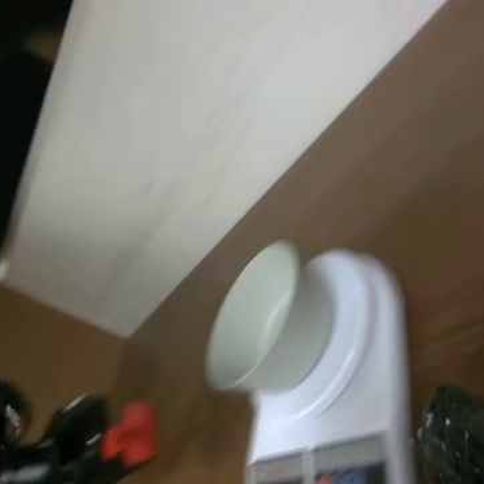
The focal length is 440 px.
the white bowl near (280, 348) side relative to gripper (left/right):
right
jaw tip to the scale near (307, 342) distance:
21.4 cm
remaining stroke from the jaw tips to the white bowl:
16.0 cm
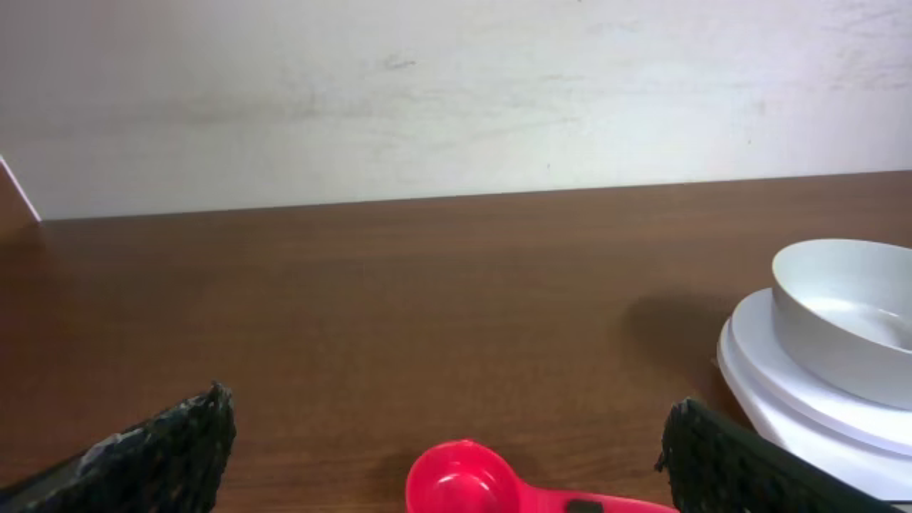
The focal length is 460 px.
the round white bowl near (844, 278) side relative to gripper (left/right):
right
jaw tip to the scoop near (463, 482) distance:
17.5 cm
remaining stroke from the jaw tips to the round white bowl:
20.4 cm
